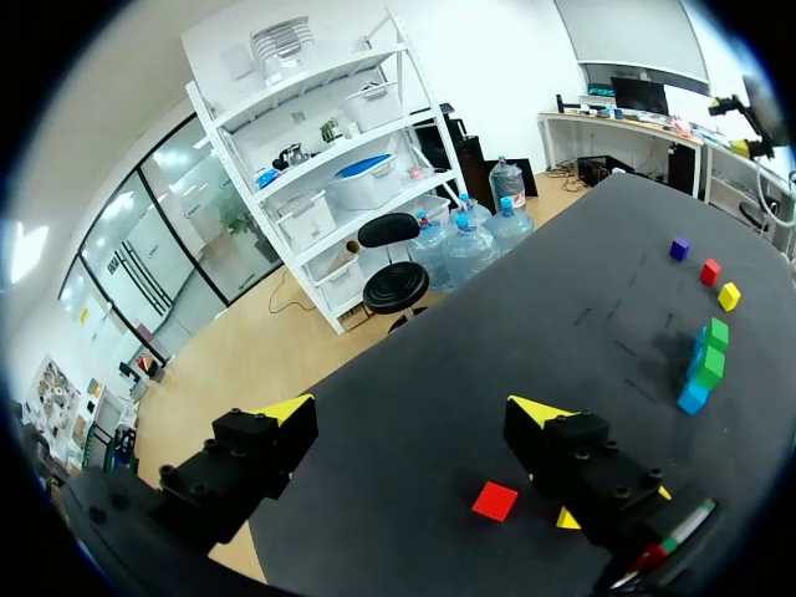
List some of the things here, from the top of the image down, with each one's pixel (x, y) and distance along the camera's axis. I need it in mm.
- white plastic storage bin: [372, 107]; 1078 mm
- white metal shelf: [342, 147]; 1134 mm
- white plastic storage bin: [371, 183]; 1250 mm
- white plastic storage bin: [305, 219]; 1219 mm
- white metal shelf: [351, 222]; 1338 mm
- large plastic water bottle: [509, 228]; 1221 mm
- large plastic water bottle: [469, 249]; 1192 mm
- large plastic water bottle: [427, 249]; 1343 mm
- white plastic storage bin: [347, 281]; 1490 mm
- black stool: [396, 287]; 1173 mm
- yellow block: [282, 411]; 87 mm
- red block: [495, 501]; 164 mm

